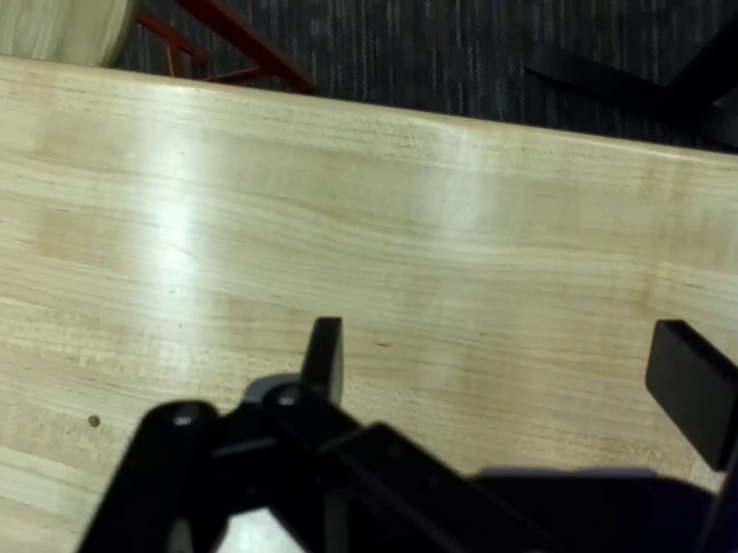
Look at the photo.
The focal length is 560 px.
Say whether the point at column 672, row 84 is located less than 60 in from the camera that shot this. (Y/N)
Y
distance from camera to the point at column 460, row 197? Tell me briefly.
Around 10.2 in.
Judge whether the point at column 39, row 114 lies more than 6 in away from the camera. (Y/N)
Y
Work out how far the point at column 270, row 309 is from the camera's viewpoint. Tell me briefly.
Somewhere near 11.1 in.
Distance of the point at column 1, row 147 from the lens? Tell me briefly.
Depth: 12.2 in.
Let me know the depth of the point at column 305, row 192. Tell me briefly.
The depth is 10.8 in.
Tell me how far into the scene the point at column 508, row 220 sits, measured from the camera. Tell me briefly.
I'd estimate 10.0 in.
